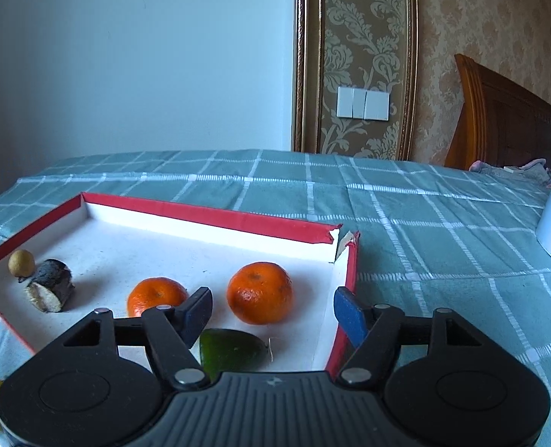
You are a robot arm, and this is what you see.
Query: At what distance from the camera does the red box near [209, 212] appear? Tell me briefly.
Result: 264 mm from the camera.
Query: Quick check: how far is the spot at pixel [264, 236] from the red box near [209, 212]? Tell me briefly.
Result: It comes to 58 mm.
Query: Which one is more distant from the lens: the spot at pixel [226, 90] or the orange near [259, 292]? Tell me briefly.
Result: Farther: the spot at pixel [226, 90]
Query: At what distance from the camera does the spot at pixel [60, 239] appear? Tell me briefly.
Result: 264 mm from the camera.
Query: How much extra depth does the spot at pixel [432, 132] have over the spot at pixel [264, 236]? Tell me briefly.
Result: Close to 652 mm.
